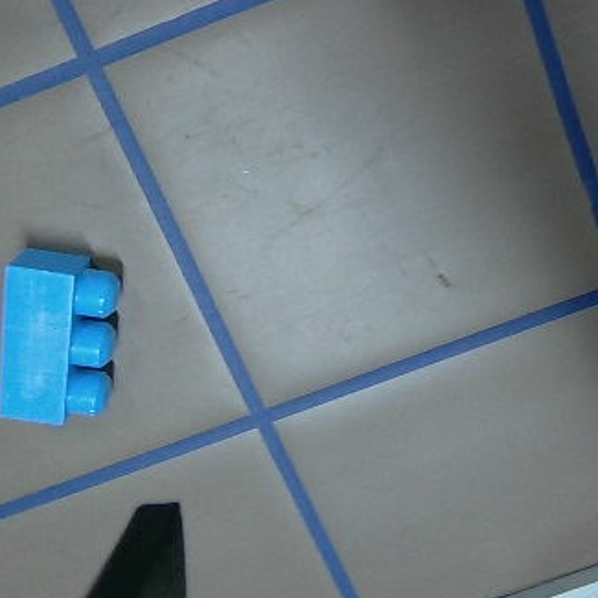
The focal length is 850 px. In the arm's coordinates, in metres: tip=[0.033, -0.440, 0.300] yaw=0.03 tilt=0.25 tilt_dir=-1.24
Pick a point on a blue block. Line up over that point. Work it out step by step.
Blue block: at (52, 341)
Going straight down, the gripper lands at: (358, 113)
Error right in the image ≈ -0.165 m
Error up in the image ≈ -0.108 m
Image right, in the arm's axes = (cos(yaw), sin(yaw)) = (cos(0.03), sin(0.03)) = (1.000, 0.030)
Image up, in the arm's axes = (-sin(yaw), cos(yaw)) = (-0.030, 1.000)
Move = error right × image right + error up × image up = -0.165 × (1.000, 0.030) + (-0.108) × (-0.030, 1.000) = (-0.162, -0.113) m
Target = tip + move = (0.033, -0.440) + (-0.162, -0.113) = (-0.129, -0.553) m
Length of the move = √((-0.162)² + (-0.113)²) = 0.198 m
Lined up before the move (within 0.02 m)? 0.198 ≥ 0.02, so no
